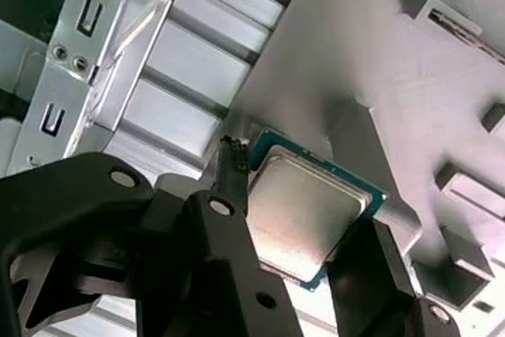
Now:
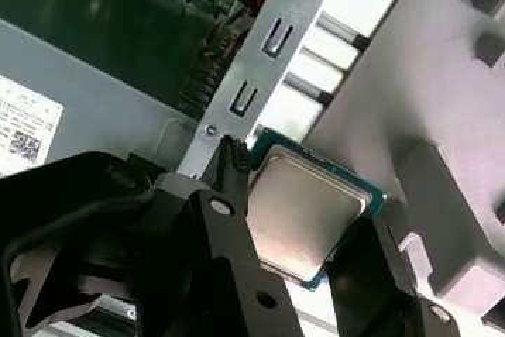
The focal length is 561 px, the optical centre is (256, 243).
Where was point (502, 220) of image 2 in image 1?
[440, 186]
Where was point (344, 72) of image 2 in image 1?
[269, 29]
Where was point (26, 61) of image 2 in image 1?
out of view
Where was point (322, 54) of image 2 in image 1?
[245, 10]
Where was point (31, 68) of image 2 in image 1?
out of view
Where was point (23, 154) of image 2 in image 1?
out of view
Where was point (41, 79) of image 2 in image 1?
out of view
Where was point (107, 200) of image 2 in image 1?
on the gripper
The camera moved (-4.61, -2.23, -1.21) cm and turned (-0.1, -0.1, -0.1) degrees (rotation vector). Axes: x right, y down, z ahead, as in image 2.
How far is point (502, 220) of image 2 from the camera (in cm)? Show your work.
Match in image 1: (440, 186)
Lens distortion: small
Corrected for the turn = (440, 186) rotated by (0.1, 0.1, 0.1) degrees = (441, 185)
Parallax in x = 441 - 502 = -61 px
Pixels from centre = 441 - 256 = 185 px
Depth = (focal length · move right - pixels from centre · move ahead) / parallax = (561 · (-4.61) - 185 · (-1.21)) / (-61) = (-2586.21 - (-223.85)) / (-61) = -2362.36 / (-61) = 38.7 cm
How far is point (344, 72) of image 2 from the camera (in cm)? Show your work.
Match in image 1: (269, 29)
Lens distortion: small
Corrected for the turn = (269, 29) rotated by (0.1, 0.1, 0.1) degrees = (270, 28)
Parallax in x = 270 - 344 = -74 px
Pixels from centre = 270 - 256 = 14 px
Depth = (focal length · move right - pixels from centre · move ahead) / parallax = (561 · (-4.61) - 14 · (-1.21)) / (-74) = (-2586.21 - (-16.94)) / (-74) = -2569.27 / (-74) = 34.7 cm
